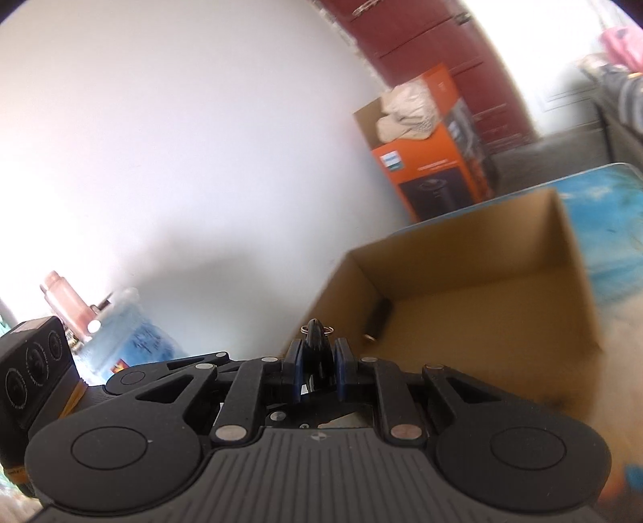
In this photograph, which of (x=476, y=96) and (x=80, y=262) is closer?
(x=80, y=262)

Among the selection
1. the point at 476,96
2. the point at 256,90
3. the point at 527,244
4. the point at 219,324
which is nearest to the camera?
the point at 527,244

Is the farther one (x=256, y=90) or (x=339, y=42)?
(x=339, y=42)

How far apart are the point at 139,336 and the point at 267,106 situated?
101.0 cm

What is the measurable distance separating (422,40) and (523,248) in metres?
1.798

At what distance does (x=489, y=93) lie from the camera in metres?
1.380

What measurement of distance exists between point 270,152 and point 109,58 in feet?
2.498

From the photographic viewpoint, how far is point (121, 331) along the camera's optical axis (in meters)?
0.476

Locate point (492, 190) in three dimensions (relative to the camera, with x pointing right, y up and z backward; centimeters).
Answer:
(87.6, 42.6, -129.5)

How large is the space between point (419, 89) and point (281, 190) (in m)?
0.802

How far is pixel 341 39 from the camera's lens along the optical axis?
1.550m

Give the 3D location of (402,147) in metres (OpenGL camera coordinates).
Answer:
(0.369, 0.570, -1.225)

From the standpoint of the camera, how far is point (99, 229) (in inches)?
25.99

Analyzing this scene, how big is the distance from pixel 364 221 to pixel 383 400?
1.335m

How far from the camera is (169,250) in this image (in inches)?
31.20

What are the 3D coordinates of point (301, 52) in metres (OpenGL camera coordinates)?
(-0.095, 1.178, -1.275)

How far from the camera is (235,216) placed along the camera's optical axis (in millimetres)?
948

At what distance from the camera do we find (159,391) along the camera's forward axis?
69mm

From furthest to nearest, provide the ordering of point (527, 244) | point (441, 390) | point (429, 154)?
point (429, 154) > point (527, 244) > point (441, 390)

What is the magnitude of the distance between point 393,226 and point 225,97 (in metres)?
1.005

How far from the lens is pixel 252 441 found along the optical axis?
5.6cm

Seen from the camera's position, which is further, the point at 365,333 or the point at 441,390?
the point at 365,333

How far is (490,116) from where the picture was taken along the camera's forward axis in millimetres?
1479
